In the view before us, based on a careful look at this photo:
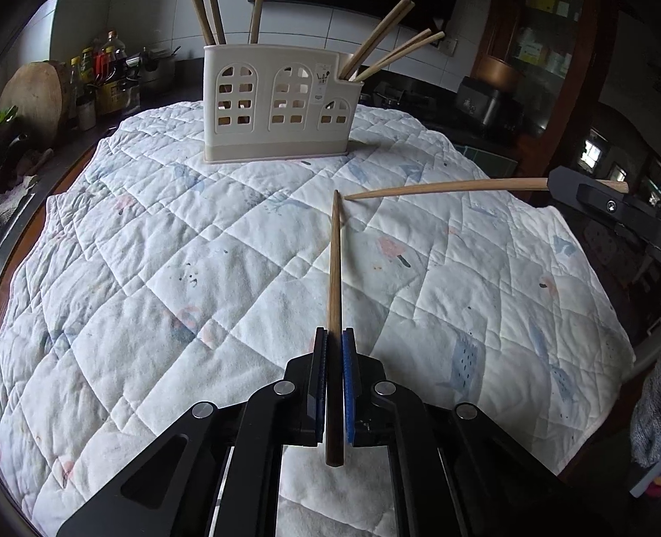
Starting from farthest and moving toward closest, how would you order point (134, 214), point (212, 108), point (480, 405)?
point (212, 108) → point (134, 214) → point (480, 405)

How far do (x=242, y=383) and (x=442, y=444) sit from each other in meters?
0.102

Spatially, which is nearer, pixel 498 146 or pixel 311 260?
pixel 311 260

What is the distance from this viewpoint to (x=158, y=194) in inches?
8.73

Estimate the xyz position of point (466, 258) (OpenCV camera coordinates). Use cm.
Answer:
(13.0, -1.0, 23.1)

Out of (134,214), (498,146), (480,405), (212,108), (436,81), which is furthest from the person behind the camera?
(436,81)

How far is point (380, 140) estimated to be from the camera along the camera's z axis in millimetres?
418

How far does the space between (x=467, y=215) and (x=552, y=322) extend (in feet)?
0.542

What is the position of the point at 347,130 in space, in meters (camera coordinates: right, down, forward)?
(0.022, -0.182, 0.315)

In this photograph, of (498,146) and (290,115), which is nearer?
(290,115)

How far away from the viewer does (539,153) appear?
0.834 metres

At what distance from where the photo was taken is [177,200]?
0.219 m

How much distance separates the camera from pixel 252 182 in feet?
0.829

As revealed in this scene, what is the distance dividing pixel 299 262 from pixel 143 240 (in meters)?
0.134

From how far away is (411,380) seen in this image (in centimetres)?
14.0

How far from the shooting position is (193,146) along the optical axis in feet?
0.996

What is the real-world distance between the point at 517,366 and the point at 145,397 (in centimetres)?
24.7

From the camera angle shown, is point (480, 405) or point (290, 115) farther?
point (290, 115)

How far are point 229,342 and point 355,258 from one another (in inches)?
4.36

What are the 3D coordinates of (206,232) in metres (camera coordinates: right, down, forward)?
(-0.100, -0.029, 0.196)

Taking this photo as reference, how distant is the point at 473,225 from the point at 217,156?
312 mm

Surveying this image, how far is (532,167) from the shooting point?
88.7 cm

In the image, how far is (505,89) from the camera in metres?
0.740
